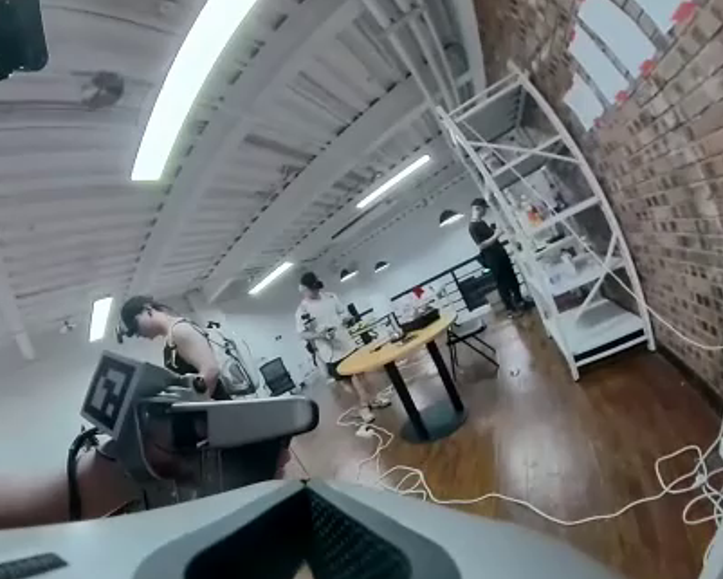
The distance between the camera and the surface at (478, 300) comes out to 4.2m.
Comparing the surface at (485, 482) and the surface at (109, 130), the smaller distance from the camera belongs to the surface at (485, 482).
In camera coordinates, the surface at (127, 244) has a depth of 2.4m.
